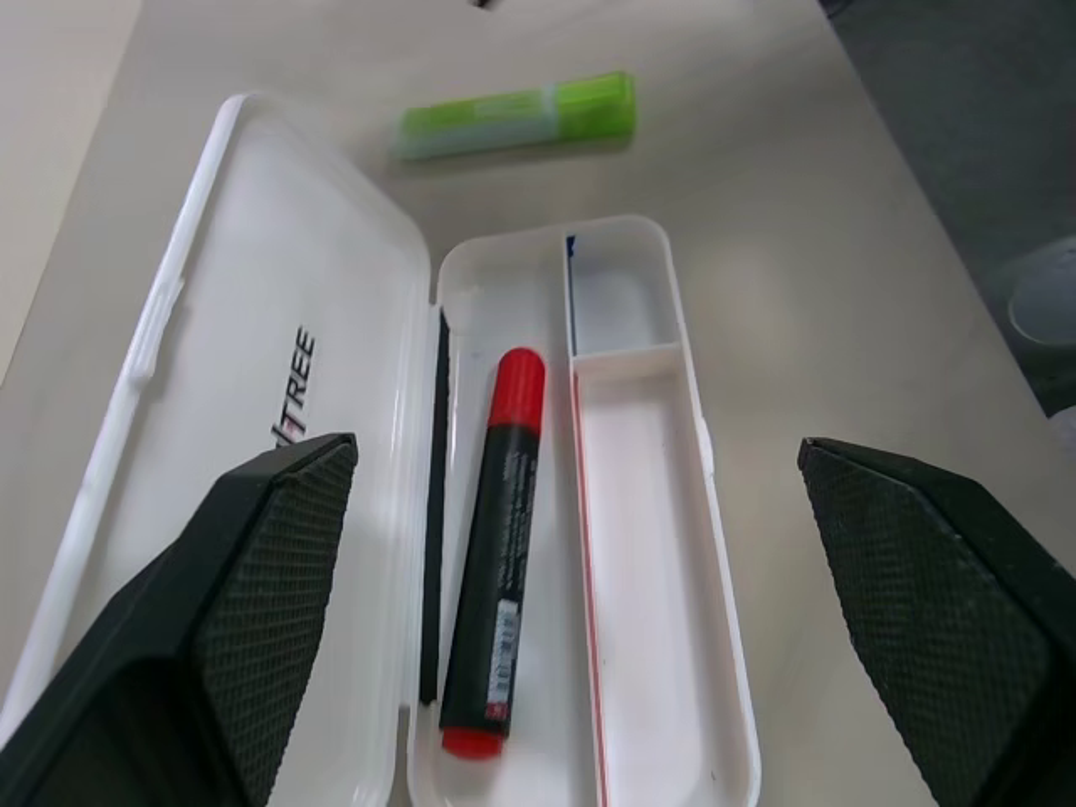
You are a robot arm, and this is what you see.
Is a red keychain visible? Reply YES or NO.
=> NO
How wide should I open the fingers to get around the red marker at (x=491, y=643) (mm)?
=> 17
